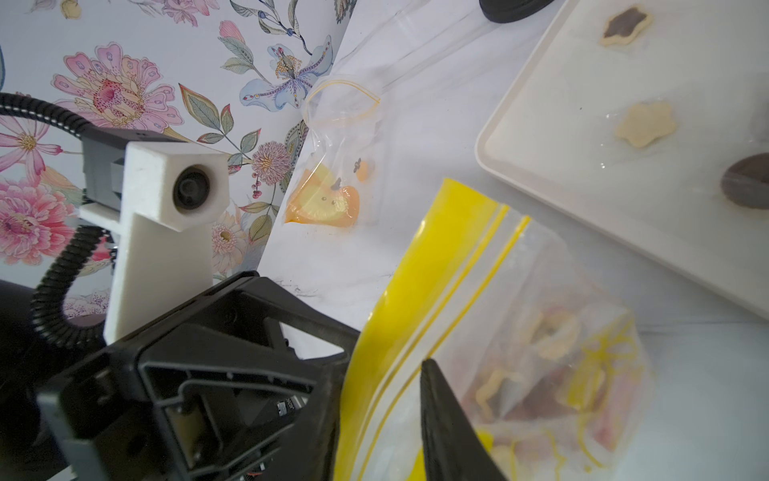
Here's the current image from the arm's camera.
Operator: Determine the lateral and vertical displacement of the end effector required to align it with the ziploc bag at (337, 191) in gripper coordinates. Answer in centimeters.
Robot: You'd move 5.8 centimeters left and 3.8 centimeters down.
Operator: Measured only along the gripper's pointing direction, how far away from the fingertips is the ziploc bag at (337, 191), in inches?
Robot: 12.1 inches ahead.
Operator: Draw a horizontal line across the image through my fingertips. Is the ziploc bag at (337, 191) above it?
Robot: Yes.
